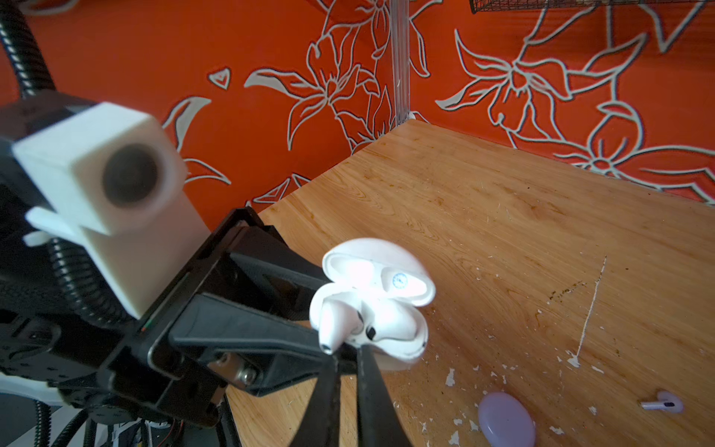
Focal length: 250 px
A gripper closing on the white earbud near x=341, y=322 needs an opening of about 0.6 in.
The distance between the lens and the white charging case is 4.0 in.
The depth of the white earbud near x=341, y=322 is 3.7 in.
